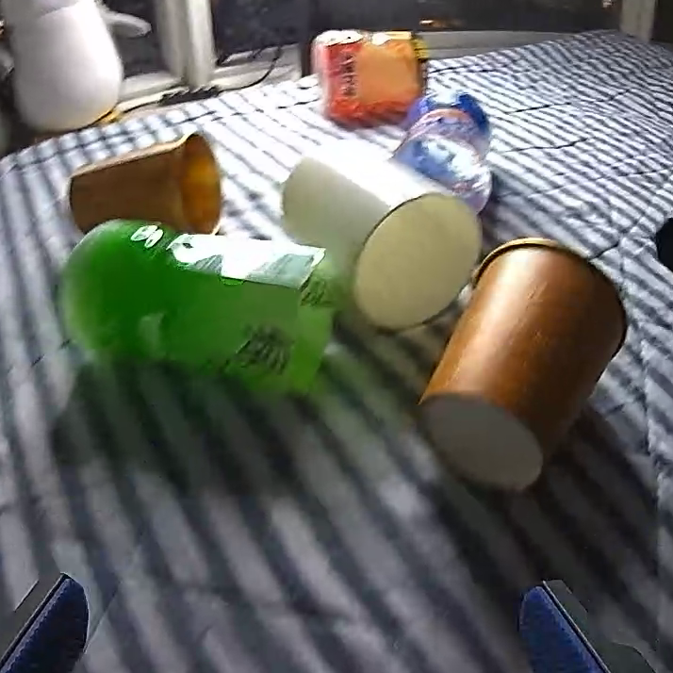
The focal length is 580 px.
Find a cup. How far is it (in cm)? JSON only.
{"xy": [539, 331], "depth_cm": 20.0}
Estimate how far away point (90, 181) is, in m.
0.330
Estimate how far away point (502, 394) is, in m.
0.190
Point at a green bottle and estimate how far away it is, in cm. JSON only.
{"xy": [225, 305], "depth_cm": 23.6}
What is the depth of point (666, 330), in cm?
28.8
